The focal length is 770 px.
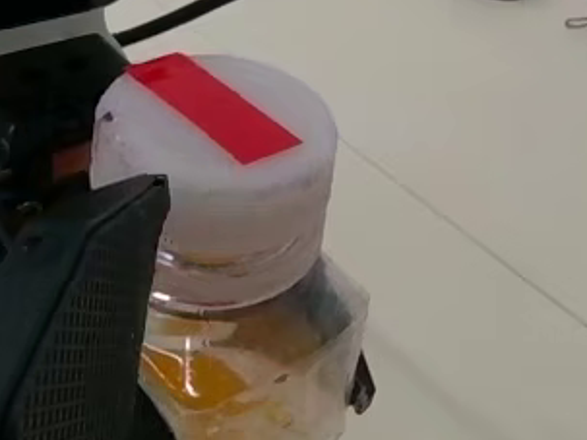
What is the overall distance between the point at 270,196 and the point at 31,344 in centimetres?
6.5

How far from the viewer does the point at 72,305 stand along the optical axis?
7.2 centimetres

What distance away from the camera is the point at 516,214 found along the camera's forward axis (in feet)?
1.347

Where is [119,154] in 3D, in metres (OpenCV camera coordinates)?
(-0.030, -0.011, 0.133)

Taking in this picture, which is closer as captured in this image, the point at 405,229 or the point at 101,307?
the point at 101,307

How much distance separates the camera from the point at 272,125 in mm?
137

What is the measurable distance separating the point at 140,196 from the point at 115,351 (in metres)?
0.020

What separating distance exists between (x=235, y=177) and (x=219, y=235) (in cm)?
1.0

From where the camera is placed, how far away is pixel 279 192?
0.127 m

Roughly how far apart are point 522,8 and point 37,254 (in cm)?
63.6

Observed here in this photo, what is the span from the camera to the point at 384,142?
447 mm

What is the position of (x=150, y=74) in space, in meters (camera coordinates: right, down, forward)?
(-0.028, -0.028, 0.146)

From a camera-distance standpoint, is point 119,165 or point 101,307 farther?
point 119,165

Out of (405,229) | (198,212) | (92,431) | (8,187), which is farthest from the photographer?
(405,229)

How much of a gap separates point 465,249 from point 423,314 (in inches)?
2.14

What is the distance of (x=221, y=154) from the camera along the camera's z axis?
0.129 m

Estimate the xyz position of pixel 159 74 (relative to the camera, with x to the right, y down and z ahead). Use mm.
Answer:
(-26, -28, 146)

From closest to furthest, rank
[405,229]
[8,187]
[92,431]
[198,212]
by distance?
[92,431] → [198,212] → [8,187] → [405,229]

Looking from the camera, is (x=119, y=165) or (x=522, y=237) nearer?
(x=119, y=165)

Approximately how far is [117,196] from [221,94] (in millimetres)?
55

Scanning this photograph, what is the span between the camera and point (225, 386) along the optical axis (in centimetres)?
13.8

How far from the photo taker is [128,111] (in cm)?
13.8

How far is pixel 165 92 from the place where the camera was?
14.2 centimetres
